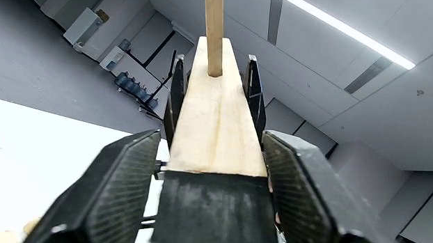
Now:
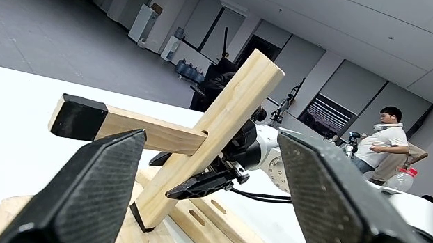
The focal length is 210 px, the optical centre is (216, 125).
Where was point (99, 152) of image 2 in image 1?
on the gripper
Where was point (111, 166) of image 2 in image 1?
on the gripper
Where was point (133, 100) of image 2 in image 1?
[50, 116]
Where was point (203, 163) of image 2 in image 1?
hidden
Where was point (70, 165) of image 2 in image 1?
on the gripper
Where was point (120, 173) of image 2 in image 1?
on the gripper
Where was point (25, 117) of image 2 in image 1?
out of view
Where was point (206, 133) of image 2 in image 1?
moved
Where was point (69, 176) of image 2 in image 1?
on the gripper
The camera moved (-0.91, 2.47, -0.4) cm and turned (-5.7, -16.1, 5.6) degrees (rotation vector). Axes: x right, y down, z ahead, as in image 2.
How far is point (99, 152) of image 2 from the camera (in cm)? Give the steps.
Match in image 1: it moves with the camera, so can't triangulate
Depth by eye ~ 6.7 cm
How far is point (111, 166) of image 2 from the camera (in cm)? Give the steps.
Match in image 1: it moves with the camera, so can't triangulate
Depth by eye ~ 7.0 cm
